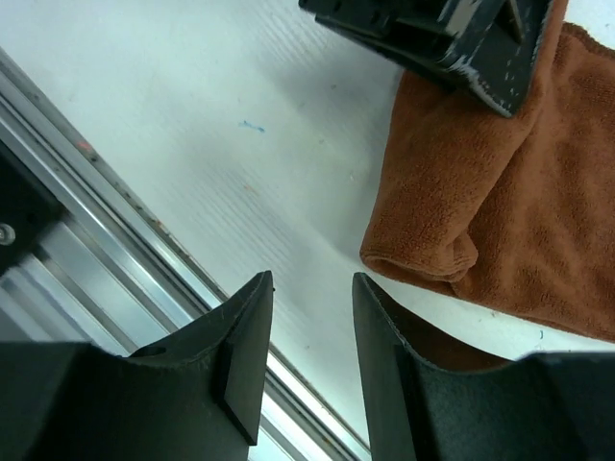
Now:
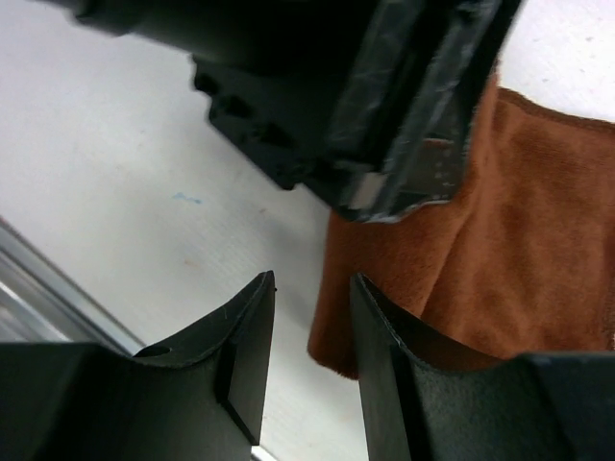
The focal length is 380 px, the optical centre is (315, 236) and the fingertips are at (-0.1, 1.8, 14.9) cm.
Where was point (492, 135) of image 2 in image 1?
[553, 70]
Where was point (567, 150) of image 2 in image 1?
out of view
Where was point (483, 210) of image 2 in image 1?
[540, 144]
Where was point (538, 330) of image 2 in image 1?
[590, 272]
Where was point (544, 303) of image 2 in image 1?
[597, 243]
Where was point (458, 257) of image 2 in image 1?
[513, 185]
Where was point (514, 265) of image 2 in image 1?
[568, 203]
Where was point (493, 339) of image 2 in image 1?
[544, 275]
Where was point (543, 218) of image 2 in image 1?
[600, 157]
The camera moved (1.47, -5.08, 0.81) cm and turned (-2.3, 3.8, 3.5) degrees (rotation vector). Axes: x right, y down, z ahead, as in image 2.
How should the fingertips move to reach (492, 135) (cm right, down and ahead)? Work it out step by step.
In image 1: (553, 70)
Lens distortion: small
With the camera's turn undone = (553, 70) rotated by (2.3, -3.8, -3.5) degrees = (513, 45)
Disparity in y = 45 − 135 = -90 px
Pixels from centre = 45 − 236 = -191 px
Depth = (focal length × move down − pixels from centre × move ahead) / disparity = (380 × (-5.08) − (-191) × 0.81) / (-90) = (-1930.4 − (-154.71)) / (-90) = -1775.69 / (-90) = 19.7 cm
Right of the camera = (x − centre x) × depth / focal length = (492 − 315) × 19.7 / 380 = 9.2 cm
Down from the camera = (y − centre y) × depth / focal length = (135 − 236) × 19.7 / 380 = -5.2 cm
Offset = (right, down, depth) − fingertips = (9.2, -5.2, 19.7) − (-0.1, 1.8, 14.9) = (9.3, -7.0, 4.8) cm
Between the fingers? no
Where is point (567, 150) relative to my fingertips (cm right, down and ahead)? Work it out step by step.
In image 1: out of view, so can't triangulate
Depth by eye ≈ 19.8 cm
Right of the camera ≈ 13.4 cm
Down from the camera ≈ -4.6 cm
Offset = (right, down, depth) − fingertips = (13.4, -4.6, 19.8) − (-0.1, 1.8, 14.9) = (13.5, -6.4, 4.9) cm
Between the fingers? no
